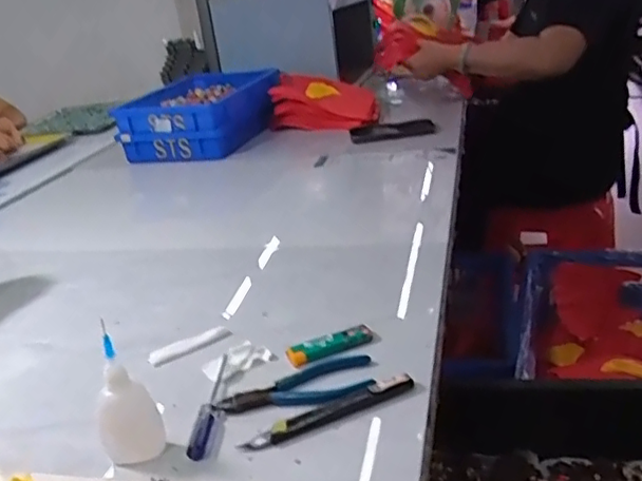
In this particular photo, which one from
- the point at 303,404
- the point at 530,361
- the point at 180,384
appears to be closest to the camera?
the point at 303,404

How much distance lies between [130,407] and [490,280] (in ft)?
3.783

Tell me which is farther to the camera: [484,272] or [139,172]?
[484,272]

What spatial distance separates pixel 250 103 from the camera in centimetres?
126.7

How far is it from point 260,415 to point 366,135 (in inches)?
32.24

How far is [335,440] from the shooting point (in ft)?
1.494

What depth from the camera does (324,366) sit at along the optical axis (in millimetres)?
526

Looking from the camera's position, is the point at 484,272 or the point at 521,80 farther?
the point at 484,272

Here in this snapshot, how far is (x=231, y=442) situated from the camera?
0.467 metres

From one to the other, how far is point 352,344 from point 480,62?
84.3 centimetres

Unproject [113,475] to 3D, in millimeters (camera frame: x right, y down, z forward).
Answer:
(-152, 172, 453)

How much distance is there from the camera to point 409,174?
107.2 cm

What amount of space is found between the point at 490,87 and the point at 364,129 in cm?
42.7

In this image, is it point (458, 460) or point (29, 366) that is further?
point (458, 460)

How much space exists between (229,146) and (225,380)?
750 mm

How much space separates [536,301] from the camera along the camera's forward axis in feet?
4.498

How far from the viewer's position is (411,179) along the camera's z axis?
1077mm

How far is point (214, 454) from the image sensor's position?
1.499 feet

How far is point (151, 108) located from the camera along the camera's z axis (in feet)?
4.228

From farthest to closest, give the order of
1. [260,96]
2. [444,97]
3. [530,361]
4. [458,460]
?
[444,97] > [260,96] > [530,361] > [458,460]

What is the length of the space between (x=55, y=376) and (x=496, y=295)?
112.8cm

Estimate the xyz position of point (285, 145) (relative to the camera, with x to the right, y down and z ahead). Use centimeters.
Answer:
(-7.0, -18.9, 122.6)

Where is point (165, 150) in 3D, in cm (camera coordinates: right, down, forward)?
(-30.9, -17.9, 122.8)
